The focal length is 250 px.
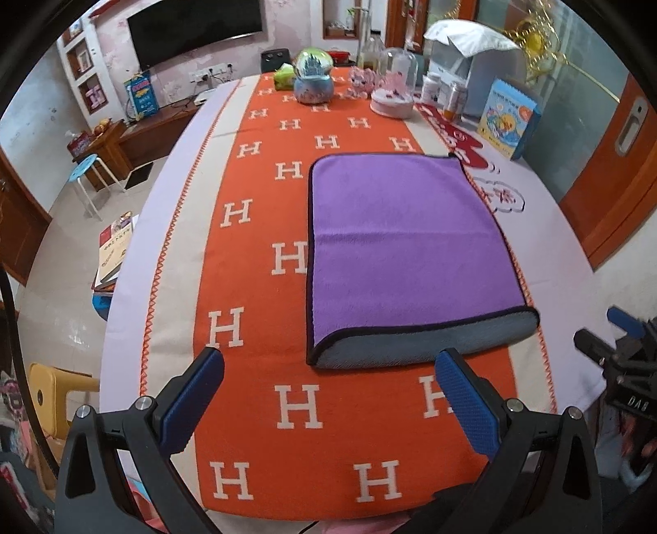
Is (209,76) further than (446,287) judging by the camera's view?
Yes

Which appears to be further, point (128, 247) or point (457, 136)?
point (457, 136)

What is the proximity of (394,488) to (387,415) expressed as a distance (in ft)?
0.279

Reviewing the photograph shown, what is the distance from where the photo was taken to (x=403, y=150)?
426mm

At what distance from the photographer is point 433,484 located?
0.180 meters

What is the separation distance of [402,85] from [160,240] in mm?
593

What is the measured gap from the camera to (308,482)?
0.189 meters

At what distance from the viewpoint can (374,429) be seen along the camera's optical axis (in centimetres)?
21.6

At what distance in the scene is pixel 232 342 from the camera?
25.9 cm

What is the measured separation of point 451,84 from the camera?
426 mm

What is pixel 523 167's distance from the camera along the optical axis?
0.441m

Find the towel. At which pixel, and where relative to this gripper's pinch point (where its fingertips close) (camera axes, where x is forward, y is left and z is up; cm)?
(402, 251), offset (17.8, -9.5, 6.9)

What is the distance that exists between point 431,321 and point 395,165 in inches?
10.67

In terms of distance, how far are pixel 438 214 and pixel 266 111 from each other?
48.0 cm

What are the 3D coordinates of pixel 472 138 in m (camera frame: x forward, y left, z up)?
(0.476, -0.355, 0.342)

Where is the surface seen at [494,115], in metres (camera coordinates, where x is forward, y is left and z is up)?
(0.415, -0.405, 0.393)

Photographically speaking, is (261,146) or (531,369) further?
(261,146)

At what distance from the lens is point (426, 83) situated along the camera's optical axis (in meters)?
0.502
